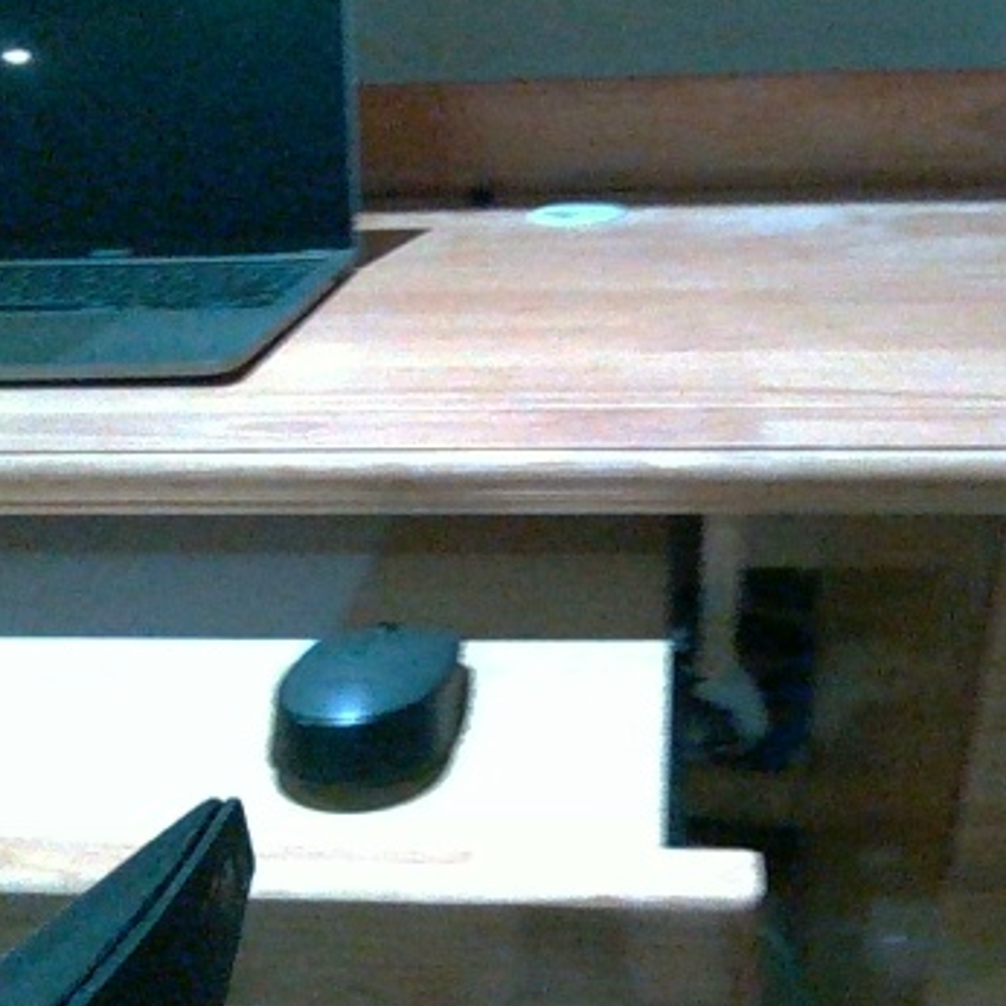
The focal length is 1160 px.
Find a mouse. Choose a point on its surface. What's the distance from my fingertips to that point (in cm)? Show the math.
Where the fingertips would meet: pixel (685, 834), depth ≈ 10.0 cm
Mouse: pixel (376, 699), depth ≈ 36.6 cm
Forward = object depth - fingertip depth = 36.6 - 10.0 = 26.6 cm
Right of the fingertips ≈ -7.7 cm
Down from the fingertips ≈ 1.7 cm
Distance = sqrt(forward^2 + right^2 + down^2) = sqrt(26.6^2 + (-7.7)^2 + 1.7^2) = 27.7 cm
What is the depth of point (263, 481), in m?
0.425
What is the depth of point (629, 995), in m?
0.318
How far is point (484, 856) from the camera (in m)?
0.319
